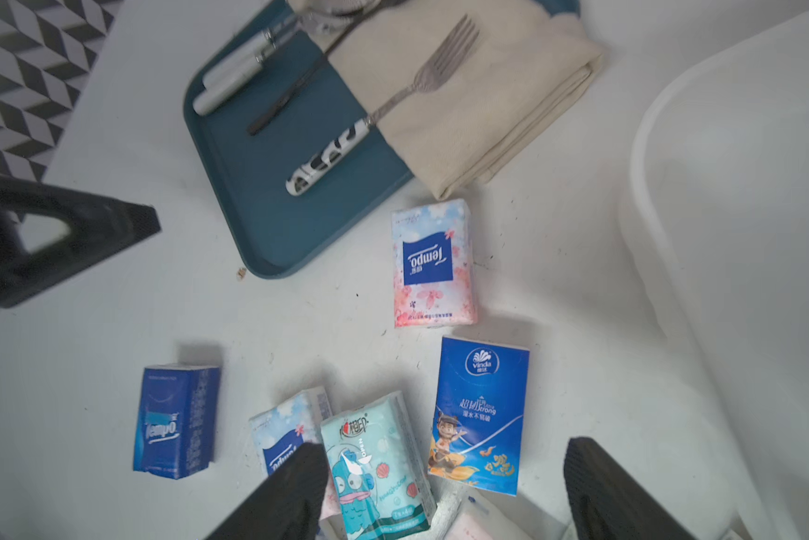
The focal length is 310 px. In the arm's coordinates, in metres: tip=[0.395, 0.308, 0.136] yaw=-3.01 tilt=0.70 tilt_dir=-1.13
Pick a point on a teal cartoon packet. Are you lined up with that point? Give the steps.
Teal cartoon packet: at (372, 465)
Going straight down, the gripper lands at: (468, 394)
Error right in the picture ≈ -0.059 m
Error up in the picture ≈ -0.040 m
Picture right, in the arm's axes = (cos(yaw), sin(yaw)) = (cos(-3.01), sin(-3.01)) = (-0.991, -0.131)
Picture up, in the arm's axes = (-sin(yaw), cos(yaw)) = (0.131, -0.991)
Move = error right · picture right + error up · picture up = -0.059 · (-0.991, -0.131) + (-0.040) · (0.131, -0.991) = (0.053, 0.047) m
Goal = tip + move = (0.395, 0.308) + (0.053, 0.047) = (0.448, 0.355) m
Length of the move = √(0.053² + 0.047²) = 0.071 m
Lined up (within 0.02 m)? 0.071 ≥ 0.02, so no
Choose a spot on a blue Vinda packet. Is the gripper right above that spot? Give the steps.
Blue Vinda packet: at (481, 416)
Going straight down, the gripper lands at: (468, 394)
Error right in the picture ≈ 0.007 m
Error up in the picture ≈ -0.011 m
Picture right, in the arm's axes = (cos(yaw), sin(yaw)) = (cos(-3.01), sin(-3.01)) = (-0.991, -0.131)
Picture up, in the arm's axes = (-sin(yaw), cos(yaw)) = (0.131, -0.991)
Move = error right · picture right + error up · picture up = 0.007 · (-0.991, -0.131) + (-0.011) · (0.131, -0.991) = (-0.008, 0.010) m
Goal = tip + move = (0.395, 0.308) + (-0.008, 0.010) = (0.387, 0.318) m
Length of the move = √((-0.008)² + 0.010²) = 0.013 m
Lined up (within 0.02 m)? 0.013 < 0.02, so yes
